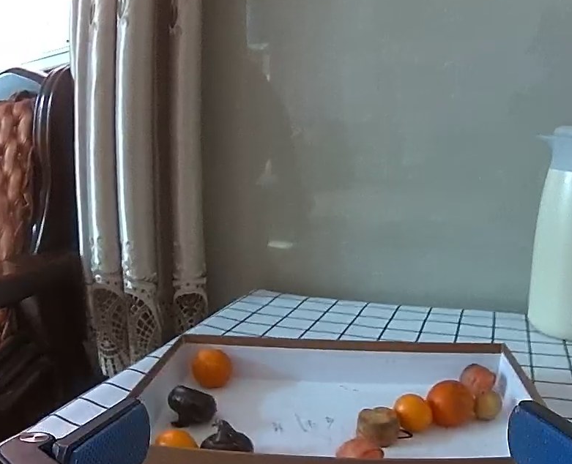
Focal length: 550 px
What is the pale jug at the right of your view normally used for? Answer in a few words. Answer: Holding and pouring drinks
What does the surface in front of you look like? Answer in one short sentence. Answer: It is a table with a white covering marked by a grid of dark lines.
Is the spot at column 547, row 88 nearer the camera than the lone orange located at column 212, row 368, or is it the reverse? Reply in plain English. Answer: The nearer to the camera, of the spot at column 547, row 88 and the lone orange located at column 212, row 368, is the lone orange located at column 212, row 368.
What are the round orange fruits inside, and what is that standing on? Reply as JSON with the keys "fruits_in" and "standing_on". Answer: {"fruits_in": "shallow open box", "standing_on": "table"}
Estimate the distance from the camera to the spot at column 209, row 97. Reply in plain English. Answer: From the viewpoint of this photo, the spot at column 209, row 97 is 91.8 cm away.
